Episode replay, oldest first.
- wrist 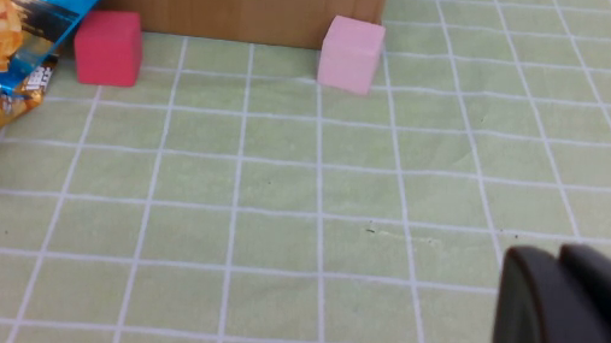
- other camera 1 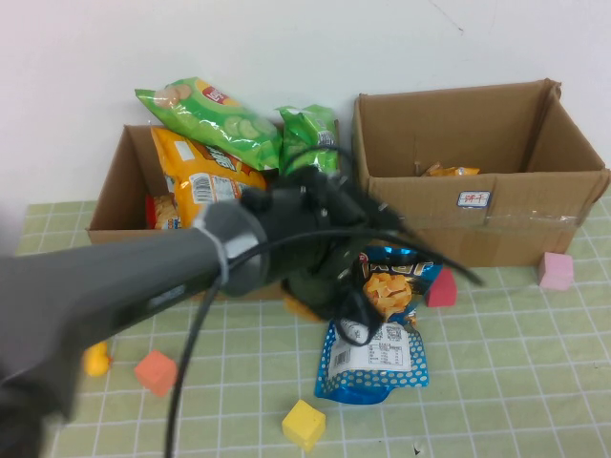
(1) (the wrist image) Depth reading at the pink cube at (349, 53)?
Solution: Roughly 0.516 m.
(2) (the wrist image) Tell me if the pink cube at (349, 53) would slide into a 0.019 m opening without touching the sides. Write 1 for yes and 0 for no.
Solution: 0
